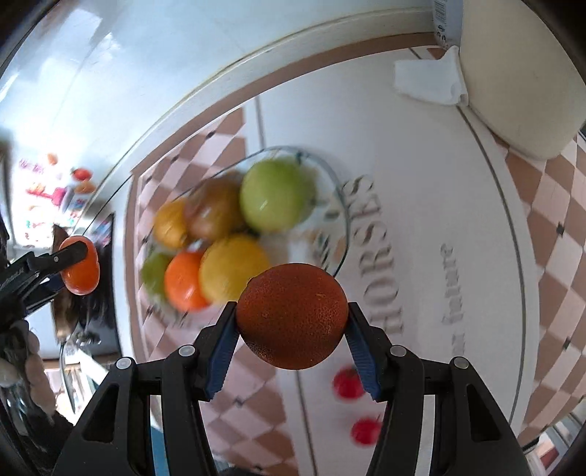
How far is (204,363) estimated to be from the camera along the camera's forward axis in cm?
6.5

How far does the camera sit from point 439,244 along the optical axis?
159 mm

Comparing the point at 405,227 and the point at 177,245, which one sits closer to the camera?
the point at 405,227

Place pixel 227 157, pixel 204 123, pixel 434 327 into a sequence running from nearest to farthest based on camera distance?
pixel 434 327 → pixel 227 157 → pixel 204 123

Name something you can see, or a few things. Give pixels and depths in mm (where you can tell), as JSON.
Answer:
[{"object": "plate", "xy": [338, 223], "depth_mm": 173}, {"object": "cream container", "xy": [519, 80]}, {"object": "reddish apple", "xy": [214, 208], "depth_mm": 180}, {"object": "green apple", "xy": [277, 195], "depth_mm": 163}, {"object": "lemon", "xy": [232, 267], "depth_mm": 162}, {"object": "white cloth", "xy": [428, 82], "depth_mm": 159}]

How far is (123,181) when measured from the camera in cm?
40.7

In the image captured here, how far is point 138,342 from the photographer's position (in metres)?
0.321

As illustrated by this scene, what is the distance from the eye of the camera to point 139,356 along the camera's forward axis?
31.8 centimetres

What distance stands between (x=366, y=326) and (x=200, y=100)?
0.369m

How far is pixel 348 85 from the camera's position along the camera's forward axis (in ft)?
0.680

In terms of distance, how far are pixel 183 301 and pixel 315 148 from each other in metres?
0.201

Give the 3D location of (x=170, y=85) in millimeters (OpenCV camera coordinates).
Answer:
(-183, -247, 240)

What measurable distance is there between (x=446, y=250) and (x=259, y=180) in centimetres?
16.1

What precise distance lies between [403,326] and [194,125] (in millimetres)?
397

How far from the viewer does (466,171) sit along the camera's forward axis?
0.151m

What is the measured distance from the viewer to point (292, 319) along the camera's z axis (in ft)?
0.285

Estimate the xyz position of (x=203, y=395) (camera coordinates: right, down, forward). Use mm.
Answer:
(-27, 45, 55)

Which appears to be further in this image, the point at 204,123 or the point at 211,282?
the point at 204,123
